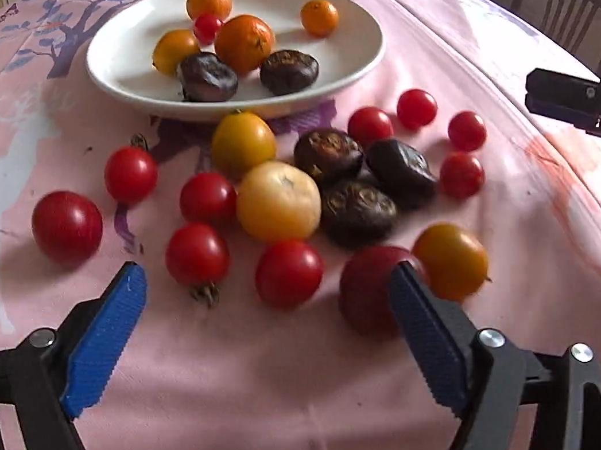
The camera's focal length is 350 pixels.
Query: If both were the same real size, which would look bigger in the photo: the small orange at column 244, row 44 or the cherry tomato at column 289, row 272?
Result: the cherry tomato
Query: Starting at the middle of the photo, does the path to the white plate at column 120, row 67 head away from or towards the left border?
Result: towards
